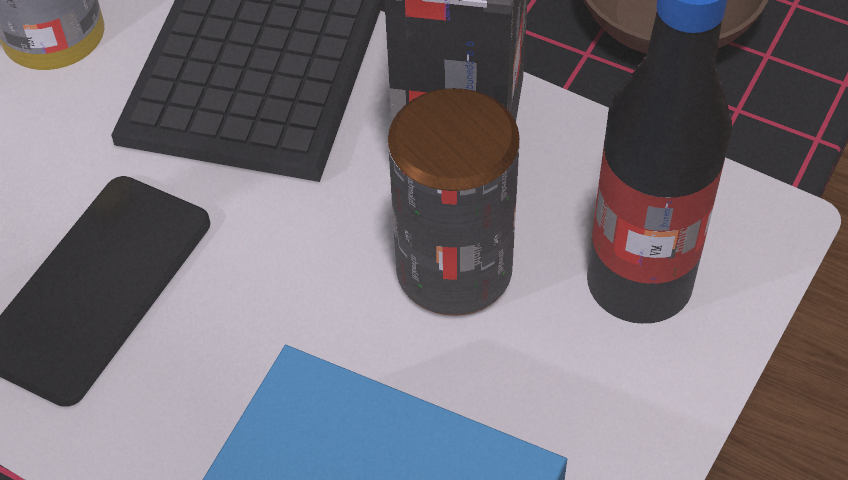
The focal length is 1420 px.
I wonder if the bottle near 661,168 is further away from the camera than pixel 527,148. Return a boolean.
False
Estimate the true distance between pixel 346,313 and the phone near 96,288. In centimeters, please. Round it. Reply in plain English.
The direct distance between pixel 346,313 and the phone near 96,288 works out to 14 centimeters.
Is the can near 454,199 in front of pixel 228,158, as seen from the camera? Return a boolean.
True
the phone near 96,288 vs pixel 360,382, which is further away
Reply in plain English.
Out of the phone near 96,288 and pixel 360,382, the one further from the camera is the phone near 96,288.
